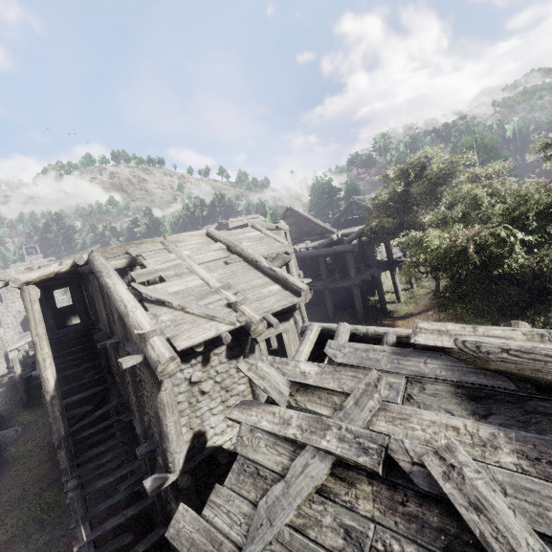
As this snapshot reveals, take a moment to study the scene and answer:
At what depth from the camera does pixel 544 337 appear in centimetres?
340

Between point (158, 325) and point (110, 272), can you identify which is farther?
point (110, 272)

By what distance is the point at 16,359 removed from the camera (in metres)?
24.2

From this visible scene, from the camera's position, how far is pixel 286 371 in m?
5.00

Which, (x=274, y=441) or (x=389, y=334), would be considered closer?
(x=274, y=441)

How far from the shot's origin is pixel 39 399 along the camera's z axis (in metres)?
24.8

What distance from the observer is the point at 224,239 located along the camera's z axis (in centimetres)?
1264

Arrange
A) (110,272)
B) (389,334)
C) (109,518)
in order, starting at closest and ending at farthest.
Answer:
(389,334), (110,272), (109,518)

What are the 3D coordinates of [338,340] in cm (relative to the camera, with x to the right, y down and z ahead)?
(101, 103, 500)

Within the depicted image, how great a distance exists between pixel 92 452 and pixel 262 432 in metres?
9.65

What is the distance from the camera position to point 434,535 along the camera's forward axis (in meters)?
2.78

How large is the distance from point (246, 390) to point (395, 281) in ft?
56.0

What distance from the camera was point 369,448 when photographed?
3464 mm

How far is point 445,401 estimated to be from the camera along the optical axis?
3512mm

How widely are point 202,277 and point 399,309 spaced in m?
16.3

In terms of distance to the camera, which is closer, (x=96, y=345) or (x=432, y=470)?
(x=432, y=470)

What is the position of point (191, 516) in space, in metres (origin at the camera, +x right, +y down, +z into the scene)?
(-1.09, 3.11, 4.09)

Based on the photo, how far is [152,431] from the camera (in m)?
8.74

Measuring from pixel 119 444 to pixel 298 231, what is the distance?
18791 millimetres

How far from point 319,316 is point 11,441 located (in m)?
22.2

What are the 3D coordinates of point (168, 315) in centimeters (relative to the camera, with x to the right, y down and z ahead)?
(-292, 106, 836)

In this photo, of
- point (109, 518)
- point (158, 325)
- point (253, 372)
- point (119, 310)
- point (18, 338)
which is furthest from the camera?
point (18, 338)

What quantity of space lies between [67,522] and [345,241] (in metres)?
19.8
